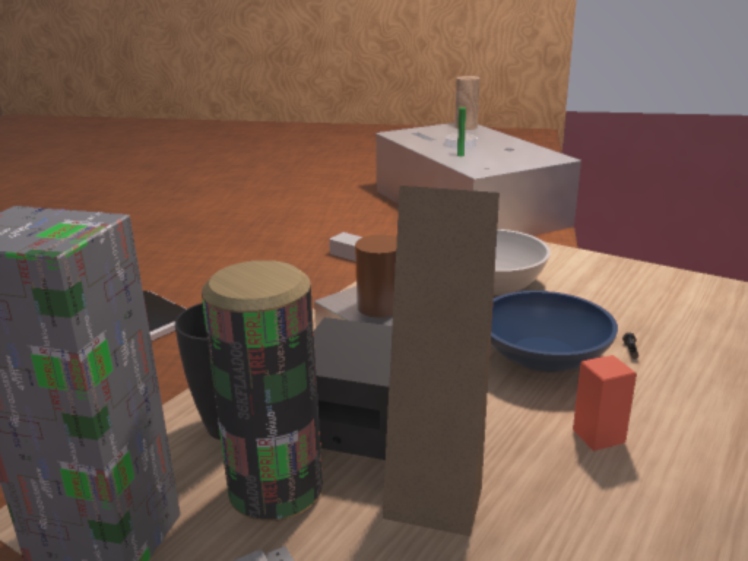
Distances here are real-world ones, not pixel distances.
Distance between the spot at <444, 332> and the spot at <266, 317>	3.5 inches
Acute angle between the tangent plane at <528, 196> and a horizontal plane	90 deg
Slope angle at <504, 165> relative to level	1 deg
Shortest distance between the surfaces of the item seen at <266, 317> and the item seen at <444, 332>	1.5 inches
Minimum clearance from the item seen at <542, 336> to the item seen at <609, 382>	1.3 inches
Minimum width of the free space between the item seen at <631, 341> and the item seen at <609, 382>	3.4 inches
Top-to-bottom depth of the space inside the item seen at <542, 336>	1.1 inches
